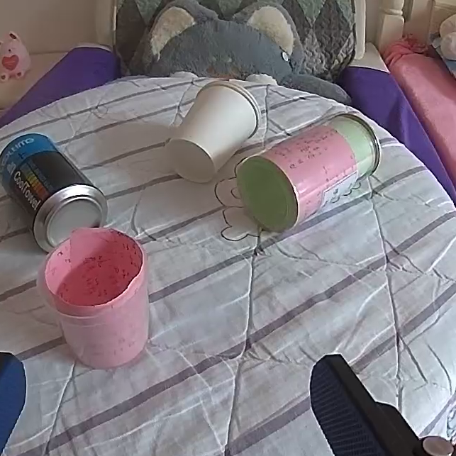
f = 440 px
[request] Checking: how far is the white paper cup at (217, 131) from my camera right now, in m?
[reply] 0.399
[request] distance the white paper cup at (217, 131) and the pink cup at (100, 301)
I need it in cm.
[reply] 22.0
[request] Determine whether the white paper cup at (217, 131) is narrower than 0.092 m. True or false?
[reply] true
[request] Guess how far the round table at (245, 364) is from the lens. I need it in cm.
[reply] 27.3
